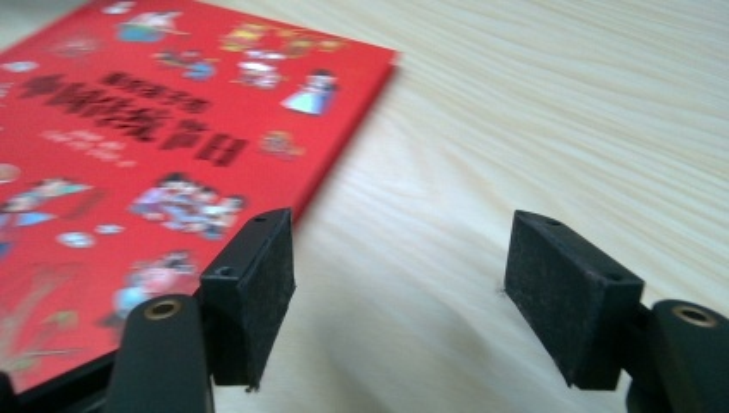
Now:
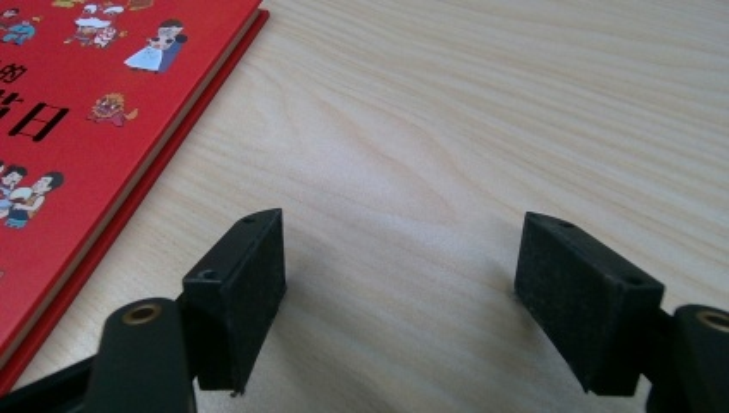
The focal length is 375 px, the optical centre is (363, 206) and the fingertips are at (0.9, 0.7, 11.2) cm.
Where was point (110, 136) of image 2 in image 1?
[281, 168]
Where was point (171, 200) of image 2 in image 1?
[323, 229]
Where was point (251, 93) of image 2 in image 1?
[386, 140]
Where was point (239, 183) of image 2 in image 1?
[381, 220]
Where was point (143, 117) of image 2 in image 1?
[305, 154]
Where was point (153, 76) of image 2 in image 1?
[313, 118]
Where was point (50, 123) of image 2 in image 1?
[233, 151]
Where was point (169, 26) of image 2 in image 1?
[321, 75]
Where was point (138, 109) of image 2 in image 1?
[300, 146]
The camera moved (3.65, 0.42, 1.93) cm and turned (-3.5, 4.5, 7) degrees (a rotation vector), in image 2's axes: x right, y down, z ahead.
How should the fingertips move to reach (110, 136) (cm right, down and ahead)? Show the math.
In image 1: (281, 168)
Lens distortion: small
Corrected for the turn = (281, 168) rotated by (3.5, -4.5, -7) degrees = (243, 156)
Disparity in x = 243 − 110 = 133 px
Pixels from centre = 243 − 363 = -120 px
Depth = (focal length × move right − pixels from centre × move ahead) ÷ disparity = (375 × 3.65 − (-120) × 1.93) ÷ 133 = (1368.75 − (-231.6)) ÷ 133 = 1600.35 ÷ 133 = 12.0 cm
Right of the camera = (x − centre x) × depth ÷ focal length = (110 − 363) × 12.0 ÷ 375 = -8.1 cm
Down from the camera = (y − centre y) × depth ÷ focal length = (136 − 206) × 12.0 ÷ 375 = -2.2 cm
From the fingertips = (right, down, depth) − fingertips = (-8.1, -2.2, 12.0) − (0.9, 0.7, 11.2) = (-9.0, -2.9, 0.8) cm
If I closed now, would that point be between the fingertips? no
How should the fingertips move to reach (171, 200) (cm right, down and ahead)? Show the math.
In image 1: (323, 229)
Lens distortion: small
Corrected for the turn = (323, 229) rotated by (3.5, -4.5, -7) degrees = (295, 213)
Disparity in x = 295 − 171 = 124 px
Pixels from centre = 295 − 363 = -68 px
Depth = (focal length × move right − pixels from centre × move ahead) ÷ disparity = (375 × 3.65 − (-68) × 1.93) ÷ 124 = (1368.75 − (-131.24)) ÷ 124 = 1499.99 ÷ 124 = 12.1 cm
Right of the camera = (x − centre x) × depth ÷ focal length = (171 − 363) × 12.1 ÷ 375 = -6.2 cm
Down from the camera = (y − centre y) × depth ÷ focal length = (200 − 206) × 12.1 ÷ 375 = -0.2 cm
From the fingertips = (right, down, depth) − fingertips = (-6.2, -0.2, 12.1) − (0.9, 0.7, 11.2) = (-7.1, -0.9, 0.9) cm
If I closed now, would that point be between the fingertips? no
